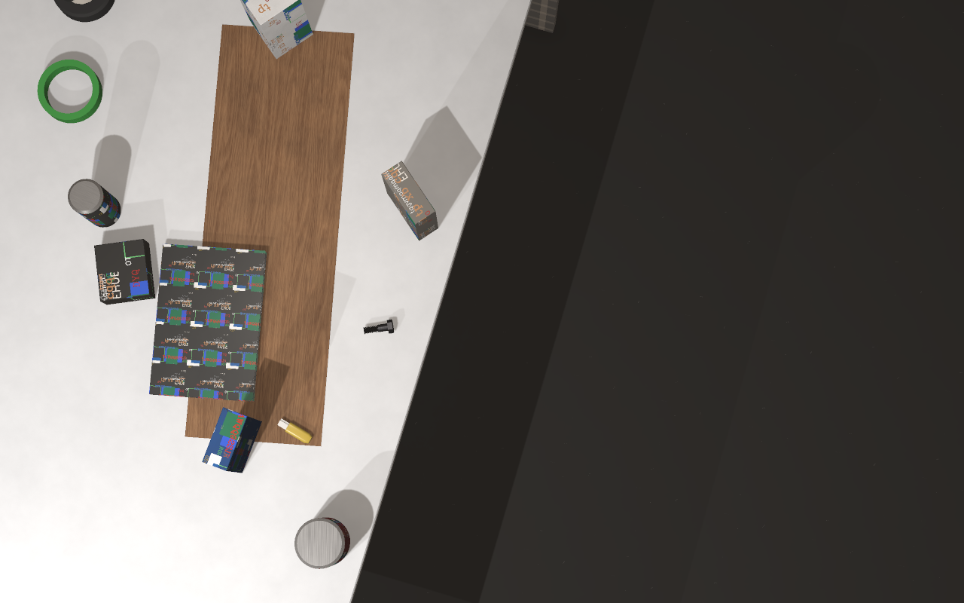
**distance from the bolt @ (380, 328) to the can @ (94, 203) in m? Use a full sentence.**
The bolt @ (380, 328) and the can @ (94, 203) are 0.47 meters apart.

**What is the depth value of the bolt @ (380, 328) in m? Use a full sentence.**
From where the picture was taken, the bolt @ (380, 328) is about 2.65 meters away.

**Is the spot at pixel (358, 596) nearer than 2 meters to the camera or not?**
No

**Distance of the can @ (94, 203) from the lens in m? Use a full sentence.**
The can @ (94, 203) appears at a camera distance of 2.55 meters.

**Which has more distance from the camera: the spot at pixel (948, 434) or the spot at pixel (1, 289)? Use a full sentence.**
Given the spot at pixel (1, 289) and the spot at pixel (948, 434), the farther one from the lens is the spot at pixel (948, 434).

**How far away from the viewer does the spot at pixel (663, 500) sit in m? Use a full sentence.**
The spot at pixel (663, 500) is at a depth of 3.56 meters.

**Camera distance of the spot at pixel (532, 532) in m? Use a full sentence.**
The depth of the spot at pixel (532, 532) is 3.55 meters.

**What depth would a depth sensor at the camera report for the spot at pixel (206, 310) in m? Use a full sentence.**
The spot at pixel (206, 310) has a depth from the camera of 2.65 meters.

